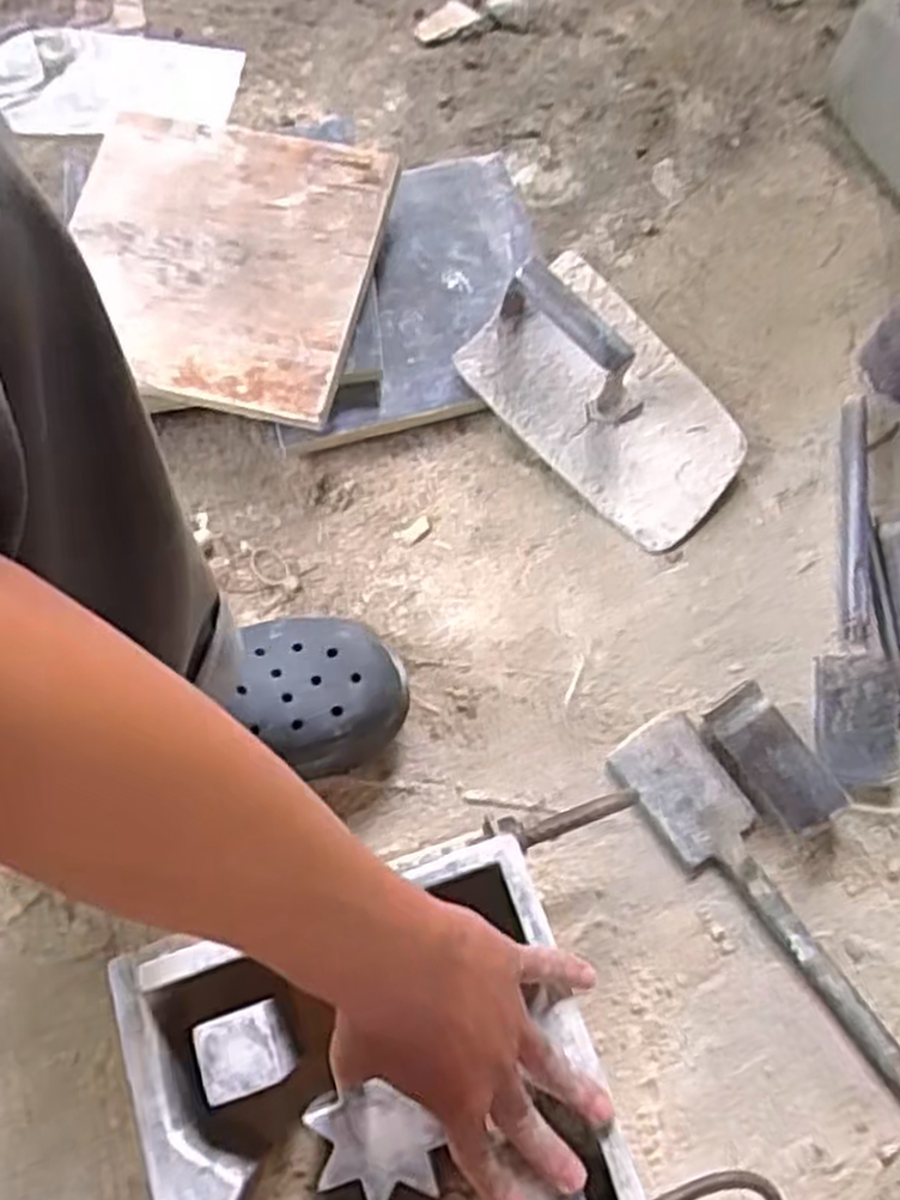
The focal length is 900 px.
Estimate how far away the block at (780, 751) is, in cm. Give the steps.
Opposite edges: (723, 696), (821, 826)
Actual size ~ 11.3 cm
Apparent size = sqrt((821 - 723)**2 + (826 - 696)**2) = 163 px
Depth = focal length * actual size / apparent size = 900 * 11.3 / 163 = 62.4 cm
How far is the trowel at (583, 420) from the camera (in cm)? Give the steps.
Opposite edges: (506, 292), (717, 505)
Actual size ~ 23.1 cm
Apparent size = sqrt((717 - 506)**2 + (505 - 292)**2) = 300 px
Depth = focal length * actual size / apparent size = 900 * 23.1 / 300 = 69.3 cm
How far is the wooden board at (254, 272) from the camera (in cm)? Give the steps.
Opposite edges: (69, 226), (369, 282)
Actual size ~ 24.3 cm
Apparent size = sqrt((369 - 69)**2 + (282 - 226)**2) = 305 px
Depth = focal length * actual size / apparent size = 900 * 24.3 / 305 = 71.7 cm
